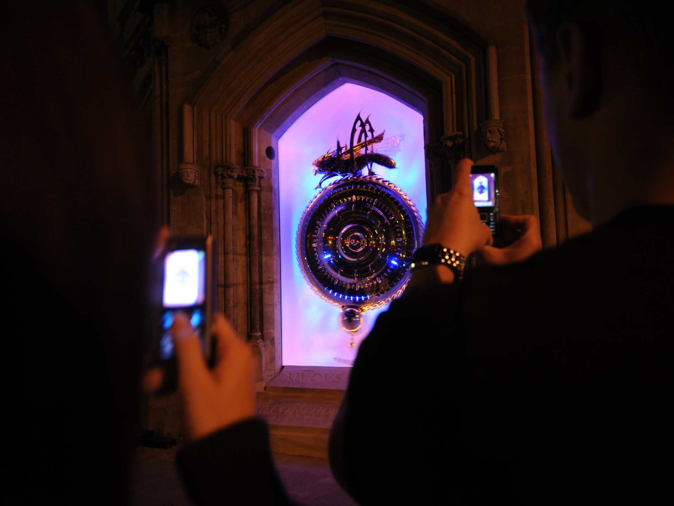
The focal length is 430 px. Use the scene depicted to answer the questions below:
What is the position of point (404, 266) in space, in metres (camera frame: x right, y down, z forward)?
(0.74, 0.15, 4.71)

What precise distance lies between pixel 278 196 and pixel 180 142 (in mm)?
1319

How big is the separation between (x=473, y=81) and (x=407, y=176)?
1.45 m

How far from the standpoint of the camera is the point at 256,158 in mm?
4850

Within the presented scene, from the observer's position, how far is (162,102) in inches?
181

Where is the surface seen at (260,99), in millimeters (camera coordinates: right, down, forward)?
(-857, -1723, 4789)

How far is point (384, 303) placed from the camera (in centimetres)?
474

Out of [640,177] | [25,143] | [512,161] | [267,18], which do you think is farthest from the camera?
[267,18]

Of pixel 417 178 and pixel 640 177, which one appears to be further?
pixel 417 178

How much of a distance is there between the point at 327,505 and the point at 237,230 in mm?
2841

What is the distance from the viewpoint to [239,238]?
4692mm

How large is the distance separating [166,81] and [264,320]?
9.22ft

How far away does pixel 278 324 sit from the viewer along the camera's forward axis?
16.3ft

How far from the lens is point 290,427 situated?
3872mm

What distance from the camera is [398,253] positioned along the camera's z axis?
4733 millimetres

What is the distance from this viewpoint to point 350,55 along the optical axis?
4.60 m

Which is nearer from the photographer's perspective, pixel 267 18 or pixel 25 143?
pixel 25 143

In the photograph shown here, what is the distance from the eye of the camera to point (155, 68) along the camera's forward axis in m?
4.66

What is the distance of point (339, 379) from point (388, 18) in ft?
11.8

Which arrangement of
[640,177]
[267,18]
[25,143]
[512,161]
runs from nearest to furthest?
[25,143]
[640,177]
[512,161]
[267,18]

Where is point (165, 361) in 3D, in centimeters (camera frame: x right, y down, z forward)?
(-19, 12, 47)

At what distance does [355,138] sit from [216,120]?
162cm

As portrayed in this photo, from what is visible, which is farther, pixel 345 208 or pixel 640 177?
pixel 345 208
